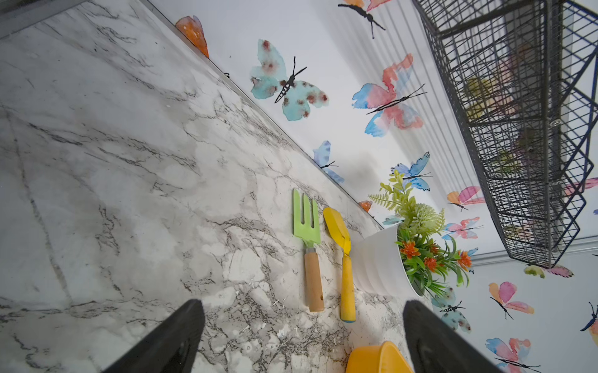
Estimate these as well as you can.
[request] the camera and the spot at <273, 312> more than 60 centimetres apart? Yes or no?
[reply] No.
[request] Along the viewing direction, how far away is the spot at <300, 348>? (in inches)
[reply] Roughly 11.4 inches.
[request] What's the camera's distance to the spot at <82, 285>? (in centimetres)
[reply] Roughly 15.9 centimetres.
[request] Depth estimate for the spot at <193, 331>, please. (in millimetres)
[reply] Roughly 89 millimetres.
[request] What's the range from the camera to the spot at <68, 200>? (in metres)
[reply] Roughly 0.169 metres.
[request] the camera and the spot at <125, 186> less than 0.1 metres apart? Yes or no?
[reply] No.
